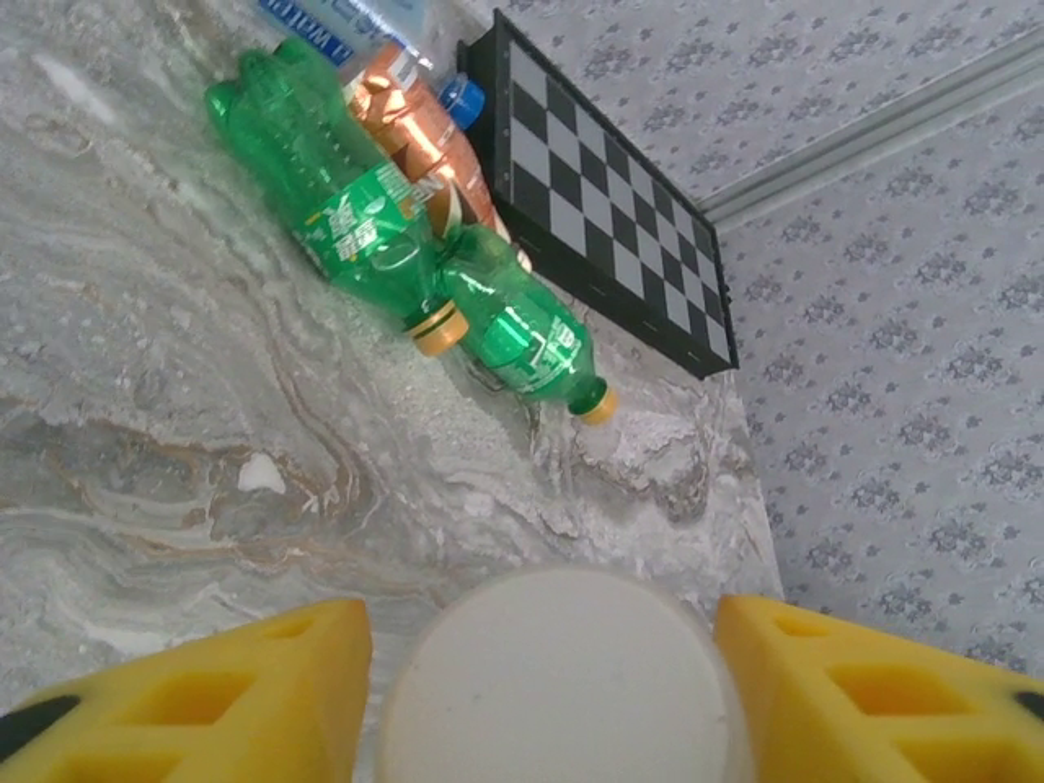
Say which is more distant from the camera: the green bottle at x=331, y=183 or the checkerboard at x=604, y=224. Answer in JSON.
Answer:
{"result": "checkerboard"}
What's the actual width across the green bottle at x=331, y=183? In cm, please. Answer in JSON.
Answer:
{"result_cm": 5.8}
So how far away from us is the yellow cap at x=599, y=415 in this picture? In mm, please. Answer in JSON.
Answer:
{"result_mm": 432}
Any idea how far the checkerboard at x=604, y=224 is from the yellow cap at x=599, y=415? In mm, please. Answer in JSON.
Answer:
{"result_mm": 171}
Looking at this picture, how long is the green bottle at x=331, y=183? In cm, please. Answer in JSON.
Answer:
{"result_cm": 16.1}
